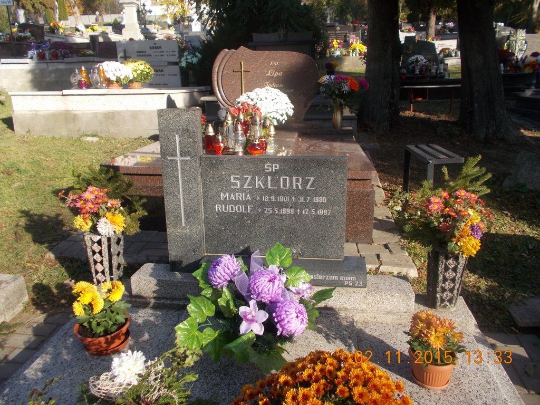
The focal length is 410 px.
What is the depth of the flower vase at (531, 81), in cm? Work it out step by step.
Edges: (531, 72), (531, 88)
Real size ≈ 25.0 cm
Apparent size = 88 - 72 = 16 px
Depth = focal length × real size / apparent size = 410 × 25.0 / 16 = 640.6 cm
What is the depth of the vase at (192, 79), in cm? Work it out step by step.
Edges: (191, 69), (193, 86)
Real size ≈ 25.9 cm
Apparent size = √((193 - 191)² + (86 - 69)²) = 17 px
Depth = focal length × real size / apparent size = 410 × 25.9 / 17 = 624.6 cm
